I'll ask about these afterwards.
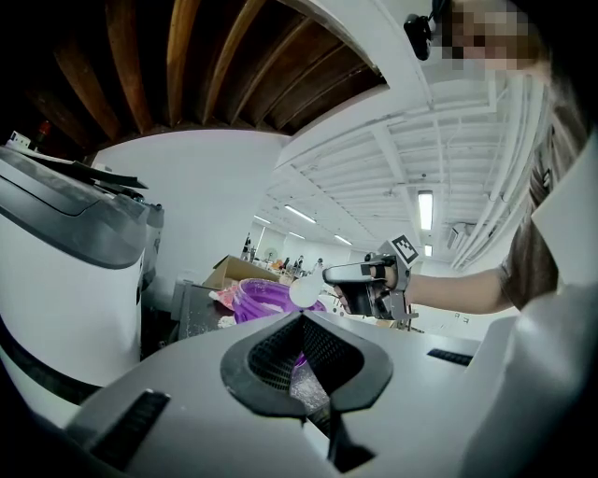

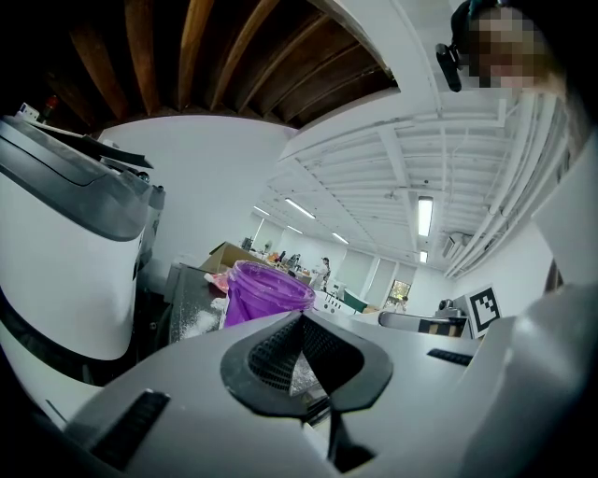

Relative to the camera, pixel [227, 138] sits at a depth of 1.1 m.
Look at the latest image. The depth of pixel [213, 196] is 1.2 m.
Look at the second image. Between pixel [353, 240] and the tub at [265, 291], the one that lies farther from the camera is pixel [353, 240].
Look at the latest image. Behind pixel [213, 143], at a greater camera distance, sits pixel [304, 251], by 4.4 m.
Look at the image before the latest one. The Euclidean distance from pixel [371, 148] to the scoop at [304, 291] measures 2.0 m.
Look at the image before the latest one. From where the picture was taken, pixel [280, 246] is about 5.7 m away.
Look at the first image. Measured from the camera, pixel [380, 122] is 0.9 m away.
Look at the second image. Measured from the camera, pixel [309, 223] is 5.1 m away.
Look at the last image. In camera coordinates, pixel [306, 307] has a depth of 0.2 m.
